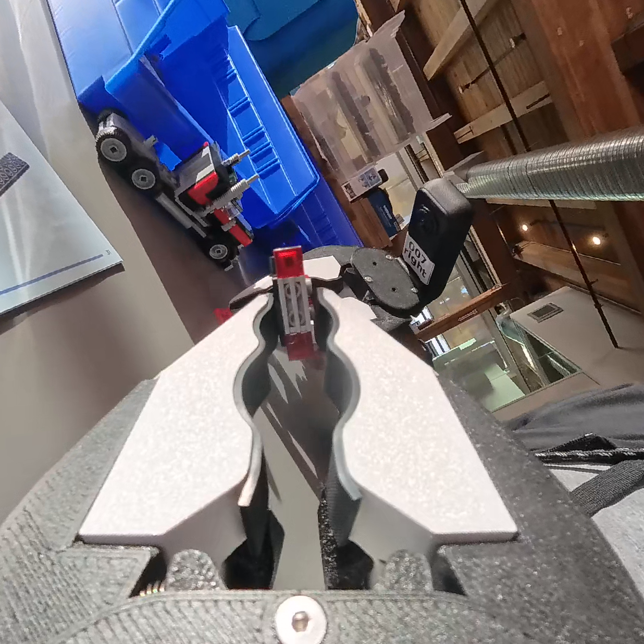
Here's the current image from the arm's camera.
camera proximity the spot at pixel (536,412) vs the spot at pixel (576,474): the spot at pixel (576,474)
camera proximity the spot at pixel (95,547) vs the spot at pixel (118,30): the spot at pixel (95,547)
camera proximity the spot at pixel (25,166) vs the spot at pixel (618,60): the spot at pixel (25,166)
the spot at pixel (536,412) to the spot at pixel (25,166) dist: 39.2 centimetres
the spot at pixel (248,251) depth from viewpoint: 46.5 centimetres
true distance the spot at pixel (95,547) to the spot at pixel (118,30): 31.1 centimetres
